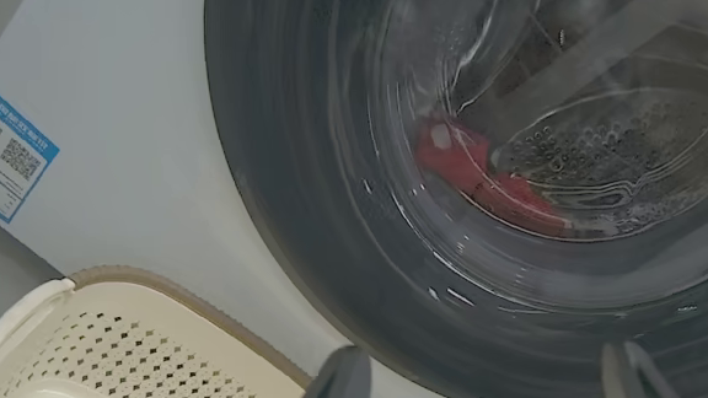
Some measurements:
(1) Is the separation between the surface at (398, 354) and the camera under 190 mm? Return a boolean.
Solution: false
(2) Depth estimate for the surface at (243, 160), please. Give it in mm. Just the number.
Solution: 386
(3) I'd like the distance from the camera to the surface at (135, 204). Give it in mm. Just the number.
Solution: 457
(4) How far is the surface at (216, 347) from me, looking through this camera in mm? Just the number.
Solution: 454
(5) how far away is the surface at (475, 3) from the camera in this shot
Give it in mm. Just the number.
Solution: 370
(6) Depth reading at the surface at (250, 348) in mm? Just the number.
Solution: 457
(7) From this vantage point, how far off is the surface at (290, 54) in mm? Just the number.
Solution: 376
